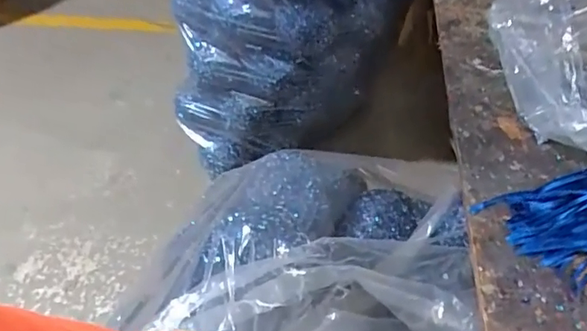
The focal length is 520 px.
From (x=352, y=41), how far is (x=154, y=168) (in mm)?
697

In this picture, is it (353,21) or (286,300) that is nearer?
(286,300)

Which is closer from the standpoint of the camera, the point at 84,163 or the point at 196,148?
the point at 196,148

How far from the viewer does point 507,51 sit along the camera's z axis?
2.043 feet

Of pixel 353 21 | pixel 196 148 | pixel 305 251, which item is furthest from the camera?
pixel 196 148

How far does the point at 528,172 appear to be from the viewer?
0.64 m

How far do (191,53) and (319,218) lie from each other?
2.318ft

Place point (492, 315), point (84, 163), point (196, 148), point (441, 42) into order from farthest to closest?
1. point (84, 163)
2. point (196, 148)
3. point (441, 42)
4. point (492, 315)

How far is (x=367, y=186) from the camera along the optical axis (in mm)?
811

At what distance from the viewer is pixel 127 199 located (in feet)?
4.77

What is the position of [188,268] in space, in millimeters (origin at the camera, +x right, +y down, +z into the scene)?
(-147, 146, 753)

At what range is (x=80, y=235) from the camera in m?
1.39

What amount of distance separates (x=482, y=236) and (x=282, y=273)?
23.1 cm

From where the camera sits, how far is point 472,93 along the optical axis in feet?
2.49

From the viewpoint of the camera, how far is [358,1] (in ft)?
3.50

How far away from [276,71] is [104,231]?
0.62 meters

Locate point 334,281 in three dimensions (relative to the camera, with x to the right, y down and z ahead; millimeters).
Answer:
(50, 139, 627)

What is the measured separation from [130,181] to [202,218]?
2.437 ft

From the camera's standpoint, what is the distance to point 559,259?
536 millimetres

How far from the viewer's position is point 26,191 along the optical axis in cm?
149.0

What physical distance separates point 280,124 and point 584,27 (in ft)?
2.58

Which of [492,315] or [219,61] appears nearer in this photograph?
[492,315]

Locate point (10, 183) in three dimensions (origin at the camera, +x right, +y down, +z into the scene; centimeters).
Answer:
(-81.4, 4.9, 154.6)
